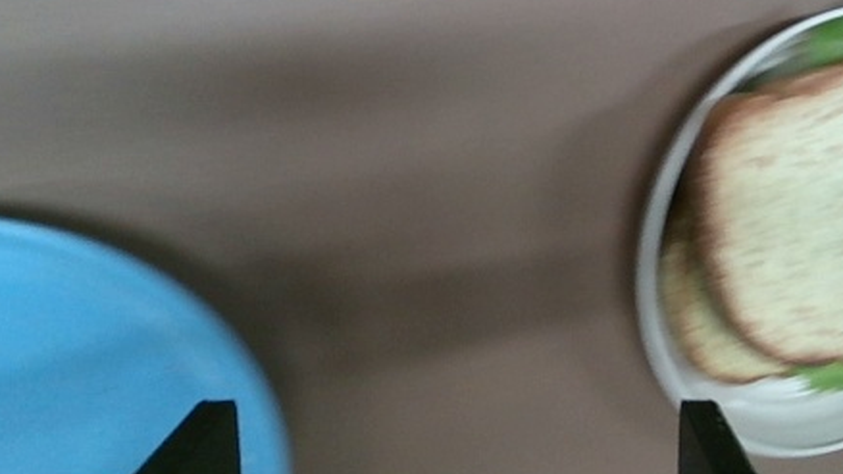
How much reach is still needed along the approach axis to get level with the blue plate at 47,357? Around 7.4 centimeters forward.
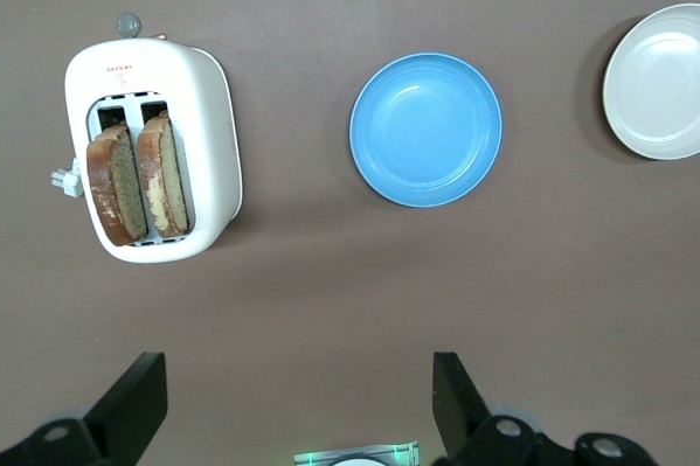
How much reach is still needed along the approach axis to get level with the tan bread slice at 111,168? Around 22.7 centimeters forward.
